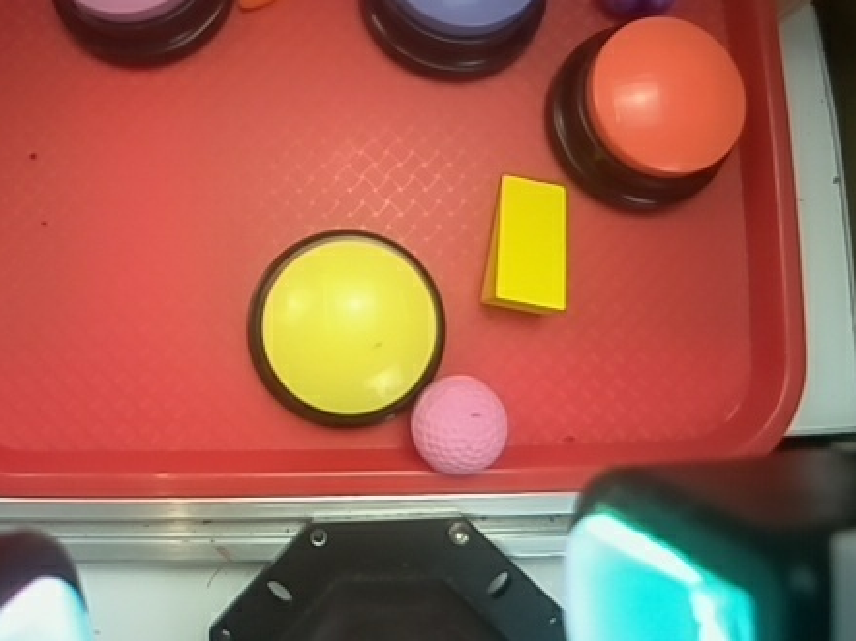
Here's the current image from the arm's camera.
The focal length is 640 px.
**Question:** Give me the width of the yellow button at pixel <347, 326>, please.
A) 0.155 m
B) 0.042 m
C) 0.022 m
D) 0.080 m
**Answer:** D) 0.080 m

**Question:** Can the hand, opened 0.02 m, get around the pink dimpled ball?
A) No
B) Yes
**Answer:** A) No

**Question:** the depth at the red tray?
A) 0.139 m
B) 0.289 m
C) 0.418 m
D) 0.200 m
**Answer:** B) 0.289 m

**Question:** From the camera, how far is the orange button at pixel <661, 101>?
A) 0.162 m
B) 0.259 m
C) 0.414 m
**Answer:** B) 0.259 m

